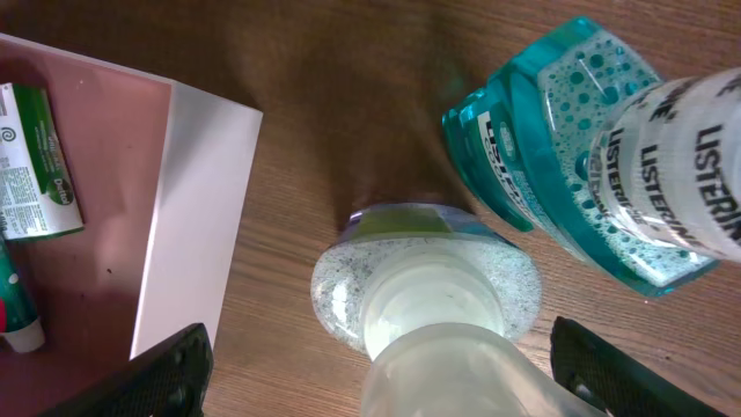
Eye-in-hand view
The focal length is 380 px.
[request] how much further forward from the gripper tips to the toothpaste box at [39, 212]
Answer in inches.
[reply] About 4.7 in along the axis.
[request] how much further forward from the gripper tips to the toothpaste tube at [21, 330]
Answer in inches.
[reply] About 4.2 in along the axis.
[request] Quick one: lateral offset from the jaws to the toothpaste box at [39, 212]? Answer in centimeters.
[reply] It comes to 18.7 cm left.
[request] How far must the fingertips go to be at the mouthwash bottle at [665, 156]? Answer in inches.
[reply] approx 2.9 in
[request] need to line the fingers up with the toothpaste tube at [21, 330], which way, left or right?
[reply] Left, I think.
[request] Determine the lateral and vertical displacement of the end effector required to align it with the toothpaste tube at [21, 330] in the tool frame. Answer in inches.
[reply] Shift 8.5 in left and 3.8 in down.
